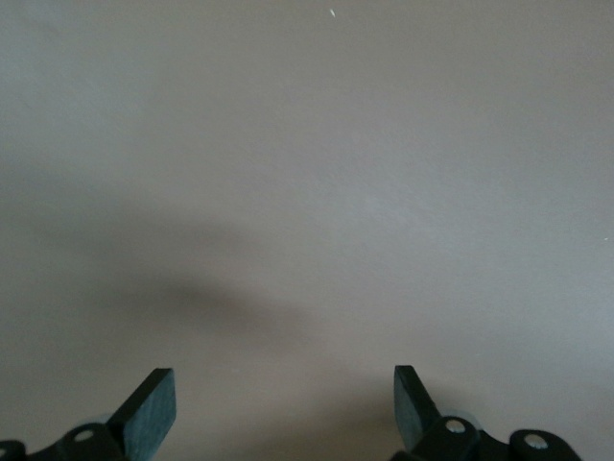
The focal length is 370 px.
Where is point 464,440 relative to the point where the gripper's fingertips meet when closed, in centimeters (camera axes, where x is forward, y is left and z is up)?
(-6.6, -5.2, 0.7)

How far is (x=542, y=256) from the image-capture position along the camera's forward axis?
33.7 cm

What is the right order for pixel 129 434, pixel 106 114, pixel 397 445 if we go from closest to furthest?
pixel 129 434
pixel 106 114
pixel 397 445

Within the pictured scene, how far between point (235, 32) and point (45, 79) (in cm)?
14.7

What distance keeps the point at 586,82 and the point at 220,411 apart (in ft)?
1.415

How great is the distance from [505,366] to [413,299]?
0.112 m

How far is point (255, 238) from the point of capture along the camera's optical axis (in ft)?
1.000

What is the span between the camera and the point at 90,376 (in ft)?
0.973

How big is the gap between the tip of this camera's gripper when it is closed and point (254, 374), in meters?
0.163

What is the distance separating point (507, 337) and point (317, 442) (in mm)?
196

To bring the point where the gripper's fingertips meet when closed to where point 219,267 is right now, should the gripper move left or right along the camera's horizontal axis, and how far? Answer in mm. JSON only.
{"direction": "left", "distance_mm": 64}

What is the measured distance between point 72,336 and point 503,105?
0.408 meters

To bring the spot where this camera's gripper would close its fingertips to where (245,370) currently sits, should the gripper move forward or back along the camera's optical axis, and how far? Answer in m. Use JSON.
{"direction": "forward", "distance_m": 0.147}

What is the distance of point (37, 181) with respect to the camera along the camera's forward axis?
28.1cm

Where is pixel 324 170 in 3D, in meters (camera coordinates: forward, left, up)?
(0.308, -0.012, 0.053)

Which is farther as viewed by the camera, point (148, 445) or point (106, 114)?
point (106, 114)

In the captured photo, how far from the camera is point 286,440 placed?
321 mm

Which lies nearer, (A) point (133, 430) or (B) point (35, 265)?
(A) point (133, 430)

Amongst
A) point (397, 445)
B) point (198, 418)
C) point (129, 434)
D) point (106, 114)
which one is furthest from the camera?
point (397, 445)

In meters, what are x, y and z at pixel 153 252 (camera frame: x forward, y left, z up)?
(0.296, 0.124, -0.014)

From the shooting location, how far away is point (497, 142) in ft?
1.063

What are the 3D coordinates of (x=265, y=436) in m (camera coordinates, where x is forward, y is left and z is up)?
(0.318, 0.038, -0.174)

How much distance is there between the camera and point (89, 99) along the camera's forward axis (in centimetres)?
28.1

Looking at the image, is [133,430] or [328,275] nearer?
[133,430]

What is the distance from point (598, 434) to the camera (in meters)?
0.357

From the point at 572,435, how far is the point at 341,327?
0.254 metres

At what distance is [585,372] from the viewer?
351 millimetres
